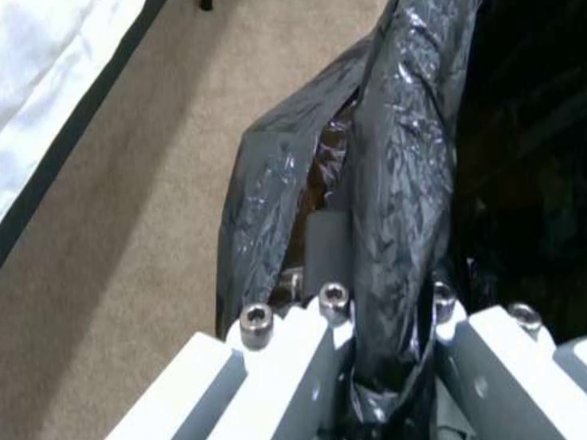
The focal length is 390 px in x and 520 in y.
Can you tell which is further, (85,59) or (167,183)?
(167,183)

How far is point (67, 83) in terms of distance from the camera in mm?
304

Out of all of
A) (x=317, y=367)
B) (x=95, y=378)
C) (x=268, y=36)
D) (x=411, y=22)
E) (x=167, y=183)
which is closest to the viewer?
(x=317, y=367)

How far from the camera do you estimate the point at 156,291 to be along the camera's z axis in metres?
0.595

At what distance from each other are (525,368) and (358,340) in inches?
1.40

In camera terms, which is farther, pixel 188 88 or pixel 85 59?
pixel 188 88

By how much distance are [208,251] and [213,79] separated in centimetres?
28.8

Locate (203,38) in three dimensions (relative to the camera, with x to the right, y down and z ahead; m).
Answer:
(-0.187, -0.286, 0.823)

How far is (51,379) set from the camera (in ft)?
1.694

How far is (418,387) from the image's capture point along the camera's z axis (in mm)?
89

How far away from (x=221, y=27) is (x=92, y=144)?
13.29 inches

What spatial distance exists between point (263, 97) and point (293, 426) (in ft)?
2.516

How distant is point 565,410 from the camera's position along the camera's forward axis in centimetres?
6.0

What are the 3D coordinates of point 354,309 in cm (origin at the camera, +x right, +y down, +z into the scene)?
(1.5, 1.6, 9.5)

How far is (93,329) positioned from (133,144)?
0.805 feet

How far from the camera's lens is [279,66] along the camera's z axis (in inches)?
33.55

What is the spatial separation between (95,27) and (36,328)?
1.176 feet

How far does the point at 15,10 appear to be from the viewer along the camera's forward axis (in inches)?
8.68

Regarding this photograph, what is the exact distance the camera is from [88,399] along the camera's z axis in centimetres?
51.7

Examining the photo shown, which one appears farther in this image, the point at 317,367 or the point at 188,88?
the point at 188,88

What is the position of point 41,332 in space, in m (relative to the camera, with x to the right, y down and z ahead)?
(-0.325, 0.109, 0.535)

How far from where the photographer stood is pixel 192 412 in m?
0.070

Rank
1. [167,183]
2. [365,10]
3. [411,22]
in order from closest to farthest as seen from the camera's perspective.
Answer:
[411,22] → [167,183] → [365,10]
